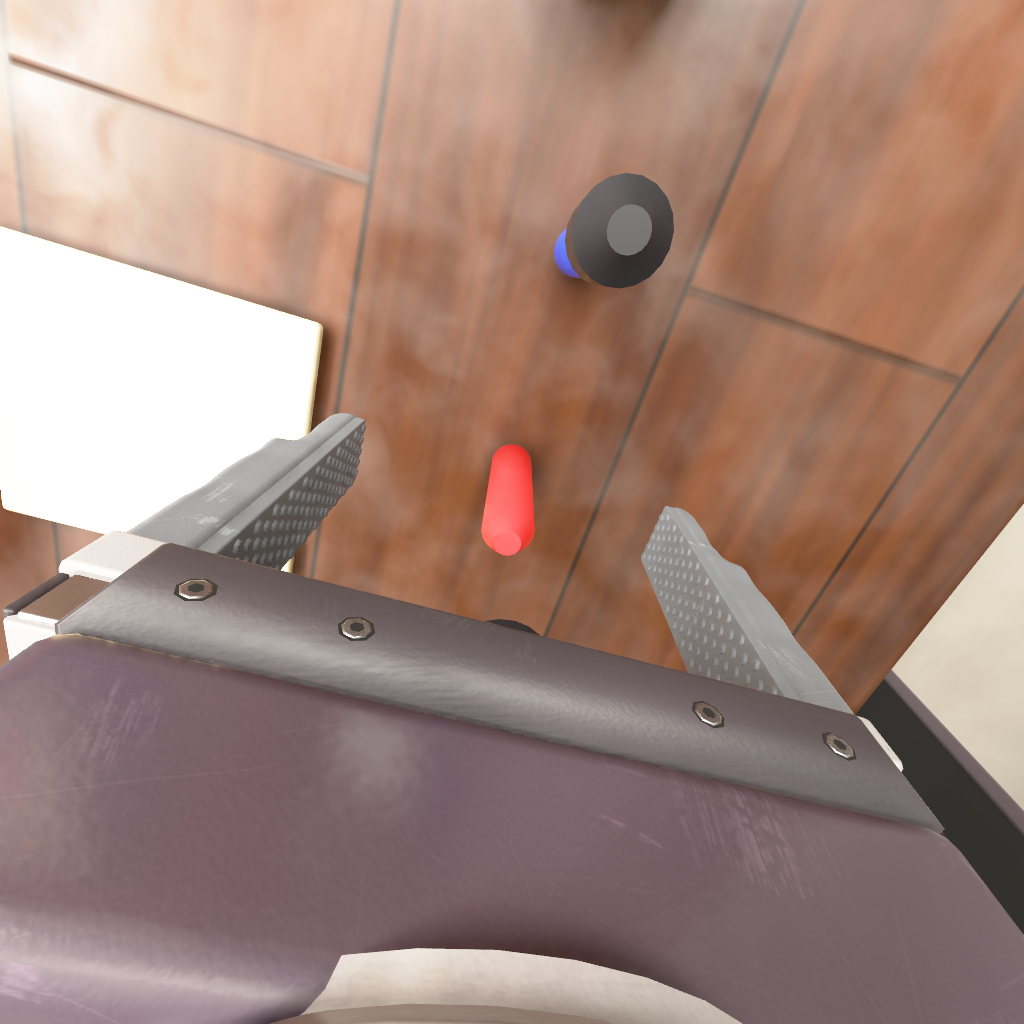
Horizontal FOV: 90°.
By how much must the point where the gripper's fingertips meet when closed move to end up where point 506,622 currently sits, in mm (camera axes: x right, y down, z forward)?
(-1, 33, -65)

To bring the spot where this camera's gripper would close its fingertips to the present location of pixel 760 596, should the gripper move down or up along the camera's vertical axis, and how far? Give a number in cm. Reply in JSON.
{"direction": "down", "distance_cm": 3.0}

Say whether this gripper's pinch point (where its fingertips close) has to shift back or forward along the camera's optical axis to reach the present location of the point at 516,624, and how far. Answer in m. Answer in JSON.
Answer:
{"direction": "back", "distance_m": 0.065}

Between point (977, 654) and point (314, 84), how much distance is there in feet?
6.071

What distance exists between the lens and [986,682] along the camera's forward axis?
140.3 cm

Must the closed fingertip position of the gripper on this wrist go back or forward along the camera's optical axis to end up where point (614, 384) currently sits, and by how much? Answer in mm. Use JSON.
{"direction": "forward", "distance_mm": 55}

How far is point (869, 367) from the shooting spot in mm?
235

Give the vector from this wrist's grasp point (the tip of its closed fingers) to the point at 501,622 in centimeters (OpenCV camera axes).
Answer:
(-0.2, 3.3, -6.5)

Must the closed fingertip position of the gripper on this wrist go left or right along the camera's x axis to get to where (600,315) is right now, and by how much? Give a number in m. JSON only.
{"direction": "right", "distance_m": 0.040}

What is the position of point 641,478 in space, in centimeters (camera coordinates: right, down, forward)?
(6.7, -1.7, 26.0)

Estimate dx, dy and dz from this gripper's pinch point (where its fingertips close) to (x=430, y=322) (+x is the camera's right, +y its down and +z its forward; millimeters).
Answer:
(-37, -79, 45)

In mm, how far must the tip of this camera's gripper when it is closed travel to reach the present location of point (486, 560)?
104

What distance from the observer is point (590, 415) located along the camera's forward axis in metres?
0.247

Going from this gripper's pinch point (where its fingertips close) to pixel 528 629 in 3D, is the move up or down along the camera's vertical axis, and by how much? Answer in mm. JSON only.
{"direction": "down", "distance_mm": 35}

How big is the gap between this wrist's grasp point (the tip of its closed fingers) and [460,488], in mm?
83

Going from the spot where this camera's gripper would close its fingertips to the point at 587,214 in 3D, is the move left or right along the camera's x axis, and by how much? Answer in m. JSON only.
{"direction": "right", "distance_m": 0.018}

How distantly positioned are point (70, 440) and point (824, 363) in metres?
0.363

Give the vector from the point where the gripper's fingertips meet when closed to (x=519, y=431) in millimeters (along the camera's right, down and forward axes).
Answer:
(4, -33, 66)

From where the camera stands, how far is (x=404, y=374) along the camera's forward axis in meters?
0.240
